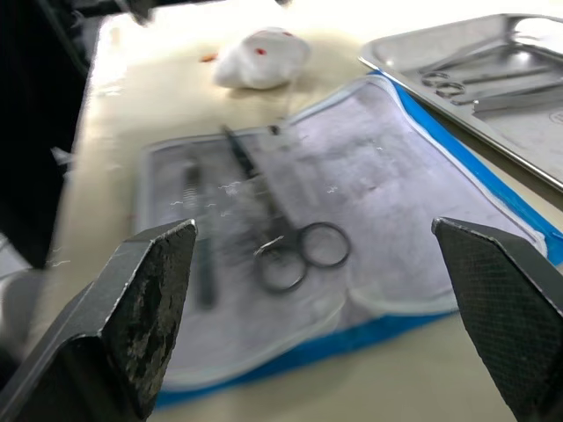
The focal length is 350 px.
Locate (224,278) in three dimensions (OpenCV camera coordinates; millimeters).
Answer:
(-24, 30, 144)

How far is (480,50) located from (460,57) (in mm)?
30

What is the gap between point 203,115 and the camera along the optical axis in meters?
0.261

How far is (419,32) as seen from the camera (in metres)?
0.313

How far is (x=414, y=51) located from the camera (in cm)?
30.7

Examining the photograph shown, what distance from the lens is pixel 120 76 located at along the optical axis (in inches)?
13.39

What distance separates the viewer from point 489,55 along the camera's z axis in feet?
1.001

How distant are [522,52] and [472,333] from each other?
33.0 cm

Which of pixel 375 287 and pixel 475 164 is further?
pixel 475 164

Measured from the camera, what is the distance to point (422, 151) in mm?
182

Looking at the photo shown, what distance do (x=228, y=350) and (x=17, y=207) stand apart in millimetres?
885

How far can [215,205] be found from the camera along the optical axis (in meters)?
0.178

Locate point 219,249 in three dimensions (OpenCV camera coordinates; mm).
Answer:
(-28, 19, 156)

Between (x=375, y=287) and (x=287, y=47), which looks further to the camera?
(x=287, y=47)

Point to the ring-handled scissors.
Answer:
[295,255]

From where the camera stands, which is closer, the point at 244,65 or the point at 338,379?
the point at 338,379

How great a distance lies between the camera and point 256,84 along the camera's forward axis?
281 mm

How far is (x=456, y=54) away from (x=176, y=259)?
33.2cm
